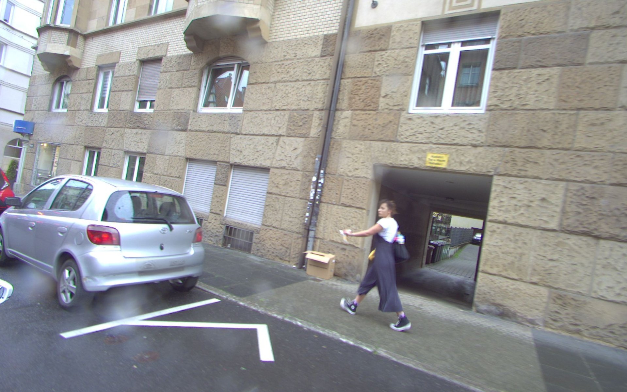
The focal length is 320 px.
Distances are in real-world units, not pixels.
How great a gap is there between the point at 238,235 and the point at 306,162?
2788 millimetres

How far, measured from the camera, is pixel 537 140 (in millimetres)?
5234

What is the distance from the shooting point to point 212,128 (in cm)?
915

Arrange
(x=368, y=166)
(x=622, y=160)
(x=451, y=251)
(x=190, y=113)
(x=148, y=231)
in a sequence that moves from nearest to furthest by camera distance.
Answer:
1. (x=148, y=231)
2. (x=622, y=160)
3. (x=368, y=166)
4. (x=190, y=113)
5. (x=451, y=251)

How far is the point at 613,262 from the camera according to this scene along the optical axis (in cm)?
465

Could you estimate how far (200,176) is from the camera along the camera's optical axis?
372 inches

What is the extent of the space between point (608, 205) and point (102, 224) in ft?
22.2

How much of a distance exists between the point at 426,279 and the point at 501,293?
242 inches

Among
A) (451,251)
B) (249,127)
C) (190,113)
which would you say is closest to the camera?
(249,127)

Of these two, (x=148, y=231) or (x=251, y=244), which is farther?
(x=251, y=244)

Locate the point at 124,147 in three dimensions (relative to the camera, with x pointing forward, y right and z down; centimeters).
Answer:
(1140, -674, -195)

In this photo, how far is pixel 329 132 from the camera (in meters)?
7.06

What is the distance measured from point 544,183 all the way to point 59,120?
58.5 feet

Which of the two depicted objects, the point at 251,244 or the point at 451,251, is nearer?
the point at 251,244

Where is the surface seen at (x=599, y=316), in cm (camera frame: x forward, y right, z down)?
(467, 412, 156)

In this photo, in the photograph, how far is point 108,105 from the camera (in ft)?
41.3

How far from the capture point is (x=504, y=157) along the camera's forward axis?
5460 mm

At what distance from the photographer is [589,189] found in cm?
483

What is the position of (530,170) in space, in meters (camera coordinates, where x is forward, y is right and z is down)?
(5.24, 3.51, -0.55)

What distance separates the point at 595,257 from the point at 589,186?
103cm

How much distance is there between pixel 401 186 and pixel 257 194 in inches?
172

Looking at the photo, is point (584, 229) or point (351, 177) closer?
point (584, 229)

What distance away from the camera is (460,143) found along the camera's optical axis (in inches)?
229
